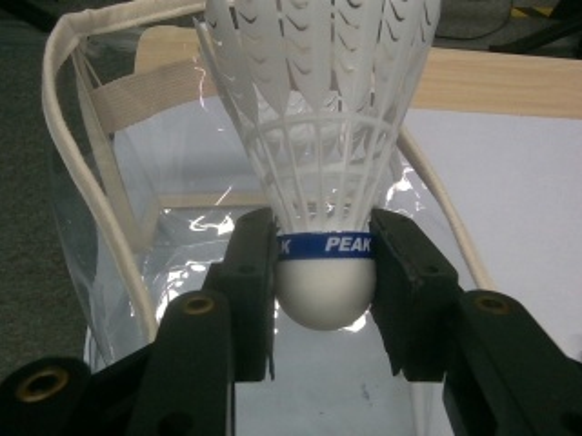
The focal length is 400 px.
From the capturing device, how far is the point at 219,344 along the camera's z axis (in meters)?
0.061

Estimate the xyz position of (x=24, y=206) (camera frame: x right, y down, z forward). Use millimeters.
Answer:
(-684, -30, 994)

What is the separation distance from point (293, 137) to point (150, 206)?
218 mm

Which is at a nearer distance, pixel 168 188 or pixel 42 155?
pixel 168 188

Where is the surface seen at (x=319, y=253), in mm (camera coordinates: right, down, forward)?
(6, 8, 90)

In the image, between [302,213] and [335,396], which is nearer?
[302,213]

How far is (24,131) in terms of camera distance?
1062 millimetres

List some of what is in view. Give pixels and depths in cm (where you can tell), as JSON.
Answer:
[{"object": "white shuttlecock", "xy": [326, 118], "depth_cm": 8.5}, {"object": "clear plastic bag", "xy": [117, 202]}]

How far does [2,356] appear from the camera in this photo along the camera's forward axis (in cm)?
87.7

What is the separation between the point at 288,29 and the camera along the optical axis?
79 millimetres

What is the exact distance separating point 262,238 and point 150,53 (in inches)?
14.74

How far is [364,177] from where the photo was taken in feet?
0.297

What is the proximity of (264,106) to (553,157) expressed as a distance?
416mm

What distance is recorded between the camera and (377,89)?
0.279ft

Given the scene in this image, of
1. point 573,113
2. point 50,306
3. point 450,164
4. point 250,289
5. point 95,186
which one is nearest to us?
point 250,289

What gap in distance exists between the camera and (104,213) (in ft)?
0.428

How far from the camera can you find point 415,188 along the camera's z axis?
1.186 ft
